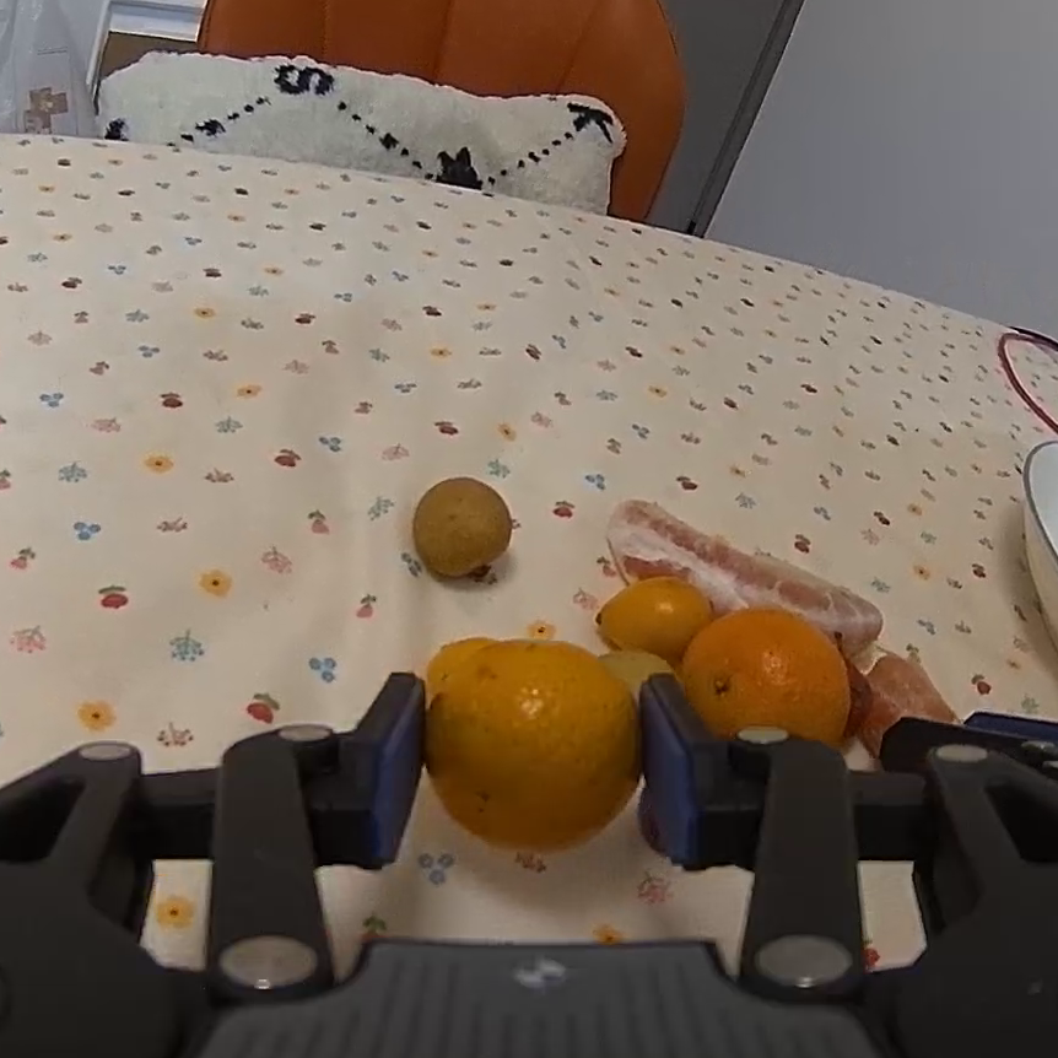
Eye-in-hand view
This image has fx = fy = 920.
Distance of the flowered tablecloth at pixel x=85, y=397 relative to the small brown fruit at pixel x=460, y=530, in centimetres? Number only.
12.5
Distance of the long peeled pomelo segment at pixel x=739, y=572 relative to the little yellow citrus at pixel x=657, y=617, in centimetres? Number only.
3.6
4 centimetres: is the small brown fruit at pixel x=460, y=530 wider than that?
no
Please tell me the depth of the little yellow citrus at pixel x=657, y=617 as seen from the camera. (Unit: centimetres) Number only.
23.1
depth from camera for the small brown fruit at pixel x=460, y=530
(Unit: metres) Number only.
0.235
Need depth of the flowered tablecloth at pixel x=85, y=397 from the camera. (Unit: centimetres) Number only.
25.3
